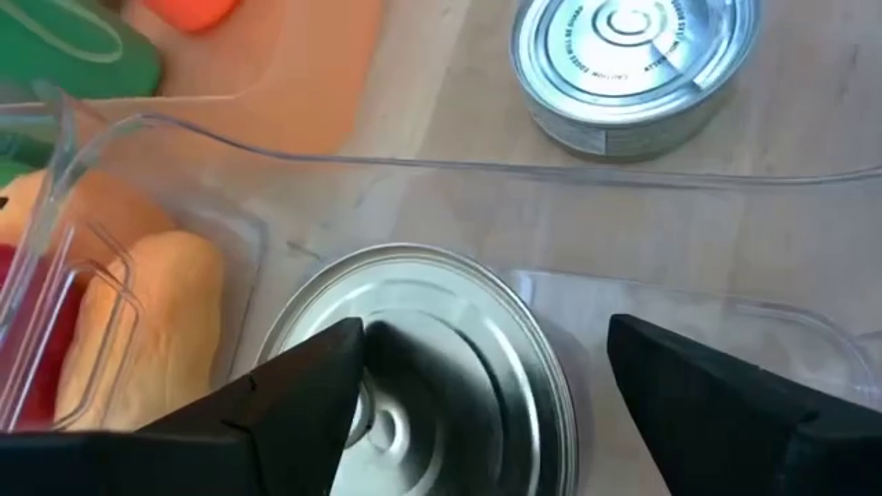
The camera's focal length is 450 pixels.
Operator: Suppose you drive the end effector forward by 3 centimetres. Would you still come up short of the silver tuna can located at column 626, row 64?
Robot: Yes.
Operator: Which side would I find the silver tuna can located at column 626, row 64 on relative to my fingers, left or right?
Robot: Right.
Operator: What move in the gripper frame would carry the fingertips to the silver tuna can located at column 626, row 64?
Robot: Right 5.0 centimetres / up 6.4 centimetres / forward 6.4 centimetres.
